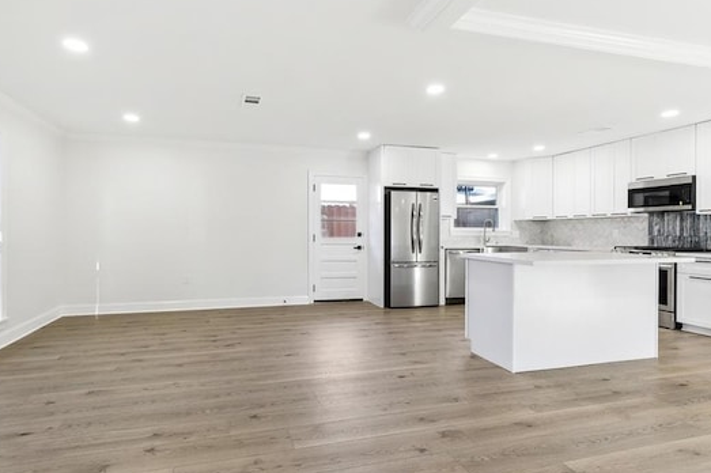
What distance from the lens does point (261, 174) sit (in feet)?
19.8

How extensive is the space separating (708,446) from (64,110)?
601cm

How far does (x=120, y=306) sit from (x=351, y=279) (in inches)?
138

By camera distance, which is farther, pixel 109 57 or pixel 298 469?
pixel 109 57

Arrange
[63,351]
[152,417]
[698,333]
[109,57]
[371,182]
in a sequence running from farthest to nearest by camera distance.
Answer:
[371,182]
[698,333]
[63,351]
[109,57]
[152,417]

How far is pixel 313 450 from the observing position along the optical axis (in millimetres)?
2028

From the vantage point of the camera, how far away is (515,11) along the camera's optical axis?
2535mm

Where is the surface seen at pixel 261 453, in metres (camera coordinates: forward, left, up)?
(1.98, 0.49, -1.12)

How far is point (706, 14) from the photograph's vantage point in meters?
2.64

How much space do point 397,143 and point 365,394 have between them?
415 centimetres

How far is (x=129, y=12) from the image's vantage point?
2.27 metres

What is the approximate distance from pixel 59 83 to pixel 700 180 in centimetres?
702

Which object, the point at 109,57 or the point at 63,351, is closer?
the point at 109,57

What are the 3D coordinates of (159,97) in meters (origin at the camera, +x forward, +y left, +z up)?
(3.76, 1.97, 1.39)

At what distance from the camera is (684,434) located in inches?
92.2

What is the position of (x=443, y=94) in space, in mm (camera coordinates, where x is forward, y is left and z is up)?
(3871, -843, 1382)

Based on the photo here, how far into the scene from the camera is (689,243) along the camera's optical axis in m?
5.36

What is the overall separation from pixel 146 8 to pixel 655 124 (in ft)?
18.5

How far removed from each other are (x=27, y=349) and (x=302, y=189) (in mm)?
3998

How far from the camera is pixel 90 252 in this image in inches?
205

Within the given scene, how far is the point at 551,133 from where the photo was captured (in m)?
5.48

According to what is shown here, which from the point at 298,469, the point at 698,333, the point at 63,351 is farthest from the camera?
the point at 698,333
